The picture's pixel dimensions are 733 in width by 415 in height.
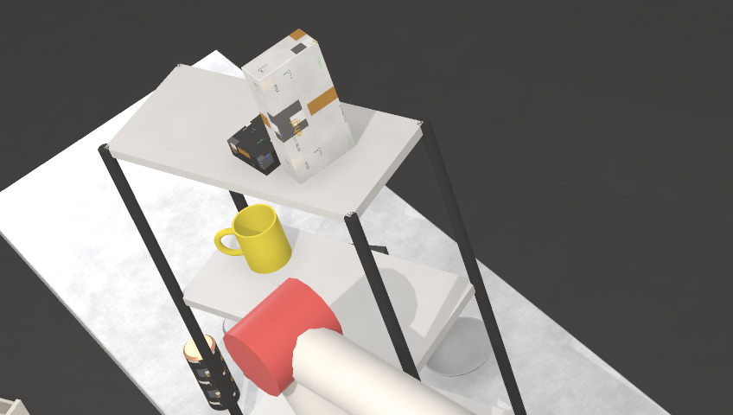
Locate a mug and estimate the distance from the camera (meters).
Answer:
[258,239], 2.654 meters

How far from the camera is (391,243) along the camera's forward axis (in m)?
3.14

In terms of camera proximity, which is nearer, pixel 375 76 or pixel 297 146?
pixel 297 146

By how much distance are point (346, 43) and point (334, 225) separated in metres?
1.93

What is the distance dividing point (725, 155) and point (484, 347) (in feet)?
5.46

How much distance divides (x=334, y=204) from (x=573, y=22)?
8.819 feet

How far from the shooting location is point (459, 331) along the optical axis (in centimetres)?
295.0

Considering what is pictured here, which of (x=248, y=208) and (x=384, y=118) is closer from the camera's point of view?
(x=384, y=118)

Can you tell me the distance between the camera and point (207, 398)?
2962 millimetres

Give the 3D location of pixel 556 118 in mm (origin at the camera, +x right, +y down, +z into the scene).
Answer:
(474, -223, 4649)

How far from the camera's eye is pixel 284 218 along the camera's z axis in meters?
3.26

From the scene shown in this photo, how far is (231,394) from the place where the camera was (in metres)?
2.87

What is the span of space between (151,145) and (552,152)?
220.5cm

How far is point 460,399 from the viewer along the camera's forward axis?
2.84 meters

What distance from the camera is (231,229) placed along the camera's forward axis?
2.69 meters

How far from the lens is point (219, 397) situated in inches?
116.09

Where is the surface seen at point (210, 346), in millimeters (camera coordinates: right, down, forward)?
(-242, 216, 2895)

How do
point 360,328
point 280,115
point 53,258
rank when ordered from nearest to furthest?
point 280,115 < point 360,328 < point 53,258
